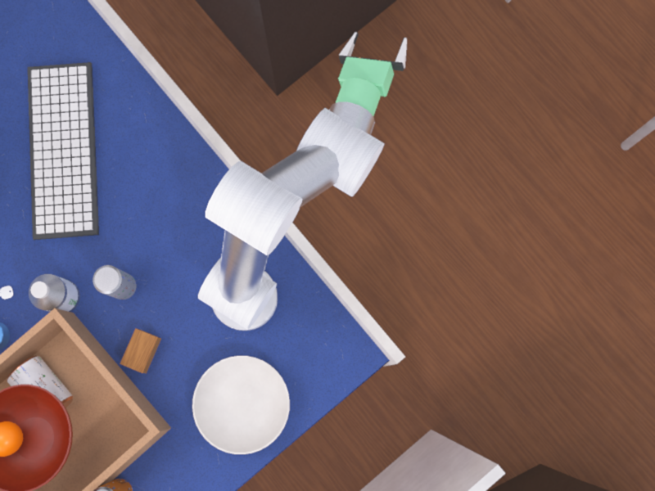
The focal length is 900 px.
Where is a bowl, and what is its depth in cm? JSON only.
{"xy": [38, 437], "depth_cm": 165.9}
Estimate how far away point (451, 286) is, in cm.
271.1
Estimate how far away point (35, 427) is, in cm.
166.4
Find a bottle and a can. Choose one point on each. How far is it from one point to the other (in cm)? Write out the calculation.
Bottle: at (53, 293), depth: about 165.3 cm
Can: at (114, 282), depth: about 164.4 cm
Gap across the image: about 11.6 cm
Depth gap = 165.3 - 164.4 = 0.9 cm
Straight-line distance = sqrt(gap across the image^2 + depth gap^2) = sqrt(11.6^2 + 0.9^2) = 11.6 cm
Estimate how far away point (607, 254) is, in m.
2.72
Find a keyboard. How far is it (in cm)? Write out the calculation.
Position in the image: (62, 151)
Edges: (58, 65), (65, 237)
Size in pixels = sqrt((65 - 58)^2 + (237 - 65)^2) = 172 px
Real size: about 35.5 cm
Depth = focal length * real size / size in pixels = 900 * 35.5 / 172 = 185.8 cm
